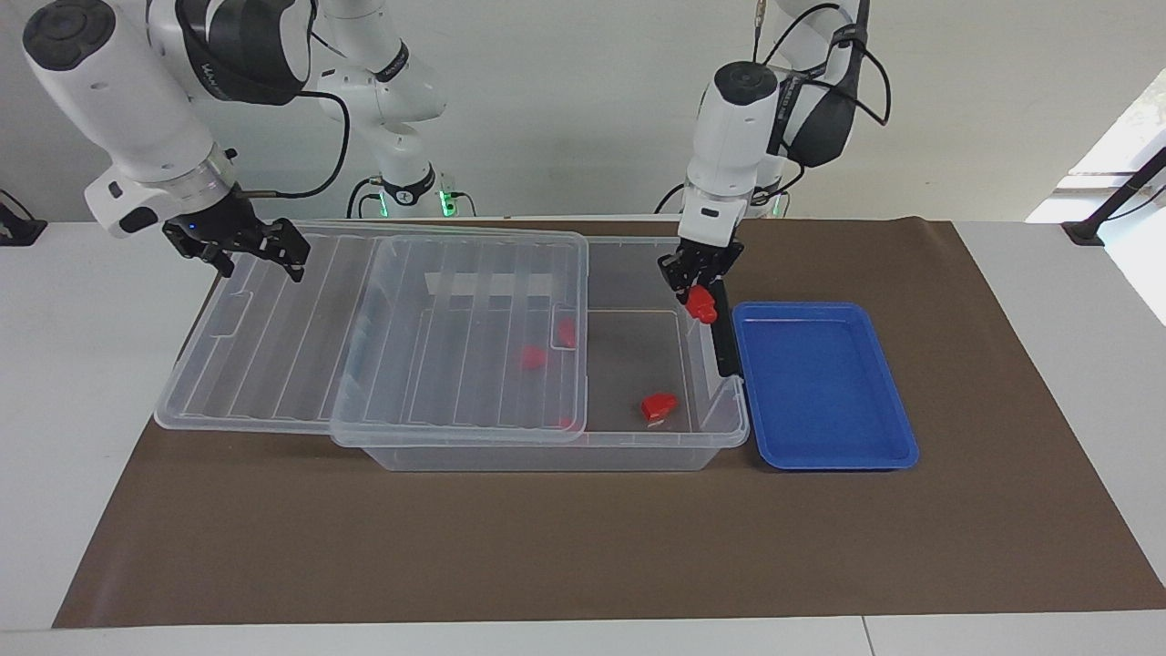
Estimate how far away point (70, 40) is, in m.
0.43
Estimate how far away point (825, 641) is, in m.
0.77
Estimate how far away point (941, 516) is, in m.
0.88
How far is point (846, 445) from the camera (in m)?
0.94
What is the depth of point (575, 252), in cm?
95.1
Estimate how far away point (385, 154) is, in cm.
119.1
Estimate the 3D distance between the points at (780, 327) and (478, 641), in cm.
74.6
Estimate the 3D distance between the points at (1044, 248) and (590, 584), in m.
1.23
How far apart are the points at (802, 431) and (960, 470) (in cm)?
26.0
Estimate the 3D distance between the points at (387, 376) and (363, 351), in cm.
6.8
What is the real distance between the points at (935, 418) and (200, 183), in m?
1.12
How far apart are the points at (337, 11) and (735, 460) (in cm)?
100.0
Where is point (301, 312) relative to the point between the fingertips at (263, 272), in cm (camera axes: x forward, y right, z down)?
13.3, -1.8, 4.9
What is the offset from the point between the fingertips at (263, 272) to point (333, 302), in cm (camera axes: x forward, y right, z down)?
14.6, 2.7, 3.1
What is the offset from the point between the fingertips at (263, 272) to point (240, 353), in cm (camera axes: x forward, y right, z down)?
8.0, -8.0, 11.0
